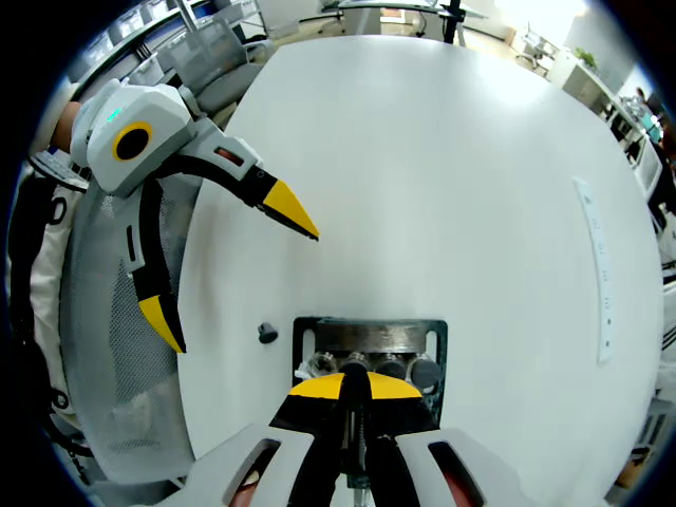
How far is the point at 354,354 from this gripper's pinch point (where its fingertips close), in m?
0.022

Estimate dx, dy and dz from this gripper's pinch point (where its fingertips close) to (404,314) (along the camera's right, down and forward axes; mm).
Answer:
(45, -21, 69)

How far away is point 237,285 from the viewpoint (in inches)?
8.33

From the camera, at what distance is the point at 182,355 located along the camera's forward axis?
0.656 ft

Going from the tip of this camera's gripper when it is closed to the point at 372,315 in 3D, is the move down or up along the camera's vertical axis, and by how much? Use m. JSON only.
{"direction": "up", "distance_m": 0.021}

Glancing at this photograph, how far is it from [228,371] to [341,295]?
0.146 meters

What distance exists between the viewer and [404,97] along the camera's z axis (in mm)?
253

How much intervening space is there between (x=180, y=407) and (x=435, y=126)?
51.5cm

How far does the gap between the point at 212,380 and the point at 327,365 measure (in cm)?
15.5

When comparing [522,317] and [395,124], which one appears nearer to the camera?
[522,317]

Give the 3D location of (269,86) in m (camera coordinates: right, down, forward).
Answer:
(-0.142, -0.329, 0.286)

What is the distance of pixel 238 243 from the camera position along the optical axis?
22.1 centimetres

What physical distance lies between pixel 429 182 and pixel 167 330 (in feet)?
0.903

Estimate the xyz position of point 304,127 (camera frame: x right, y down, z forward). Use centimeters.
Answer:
(-5.8, -18.7, 25.0)

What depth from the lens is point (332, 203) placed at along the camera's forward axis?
22.2 centimetres

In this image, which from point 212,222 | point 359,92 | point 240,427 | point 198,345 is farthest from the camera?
point 359,92

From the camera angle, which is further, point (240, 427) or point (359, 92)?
point (359, 92)

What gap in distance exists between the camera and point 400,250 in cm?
20.6

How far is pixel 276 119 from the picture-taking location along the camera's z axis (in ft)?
0.850

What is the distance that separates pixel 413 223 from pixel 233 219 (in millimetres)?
195

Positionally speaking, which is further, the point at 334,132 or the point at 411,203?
the point at 334,132

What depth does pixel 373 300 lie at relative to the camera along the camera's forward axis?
19.9 centimetres

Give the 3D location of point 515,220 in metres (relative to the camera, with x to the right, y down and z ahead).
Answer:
(0.193, -0.057, 0.204)

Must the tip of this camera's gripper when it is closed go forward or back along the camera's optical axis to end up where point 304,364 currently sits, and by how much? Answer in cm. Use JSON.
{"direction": "forward", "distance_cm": 3.3}

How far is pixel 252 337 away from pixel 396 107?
0.337 metres

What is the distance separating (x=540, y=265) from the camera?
0.625ft

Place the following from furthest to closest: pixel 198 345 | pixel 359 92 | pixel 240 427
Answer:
1. pixel 359 92
2. pixel 198 345
3. pixel 240 427
